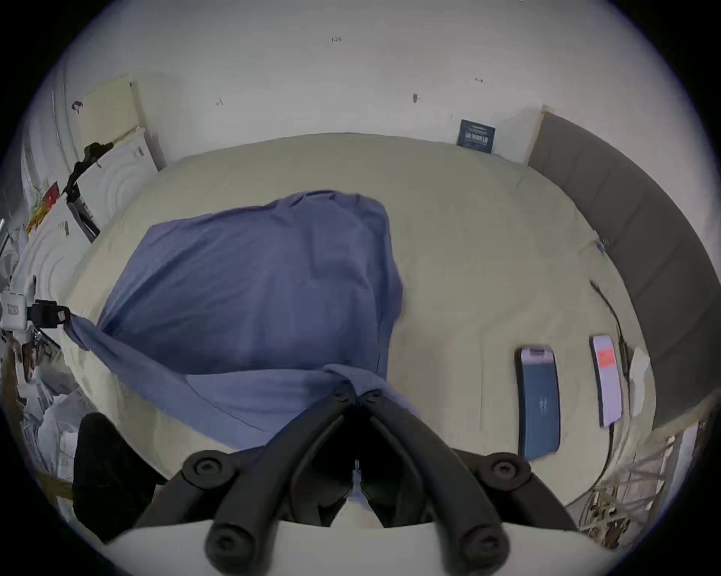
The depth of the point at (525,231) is 14.1 inches.
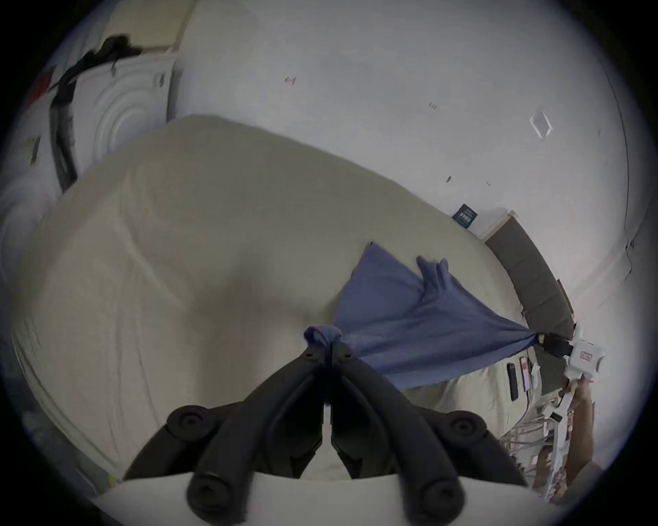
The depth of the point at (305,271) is 13.3 inches.
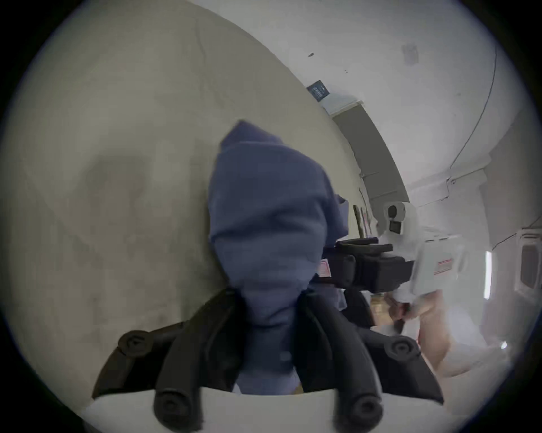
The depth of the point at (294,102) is 14.9 inches.
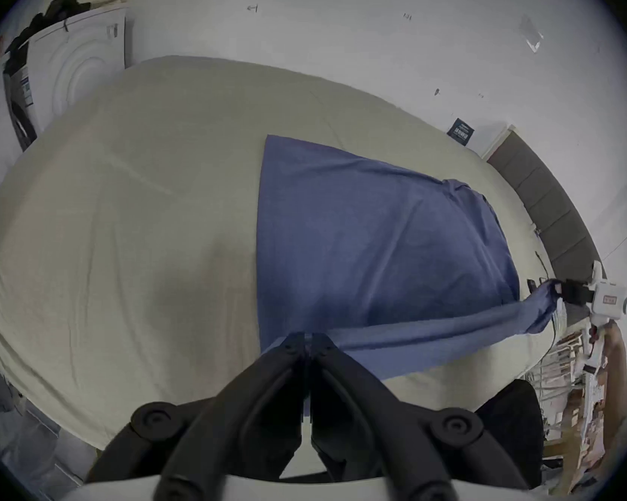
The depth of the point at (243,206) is 10.1 inches.
